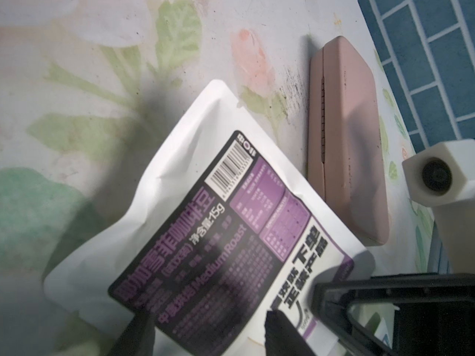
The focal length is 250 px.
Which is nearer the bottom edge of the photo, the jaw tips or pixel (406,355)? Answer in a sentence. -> Pixel (406,355) is closer to the bottom edge than the jaw tips.
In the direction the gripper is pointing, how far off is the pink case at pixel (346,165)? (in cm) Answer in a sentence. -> The forward distance from the fingertips along the tool axis to the pink case at pixel (346,165) is 9.0 centimeters.
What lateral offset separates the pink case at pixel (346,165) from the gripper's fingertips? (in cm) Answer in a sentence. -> The side offset from the fingertips to the pink case at pixel (346,165) works out to 9.3 centimeters right.
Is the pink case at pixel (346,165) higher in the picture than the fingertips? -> Yes.
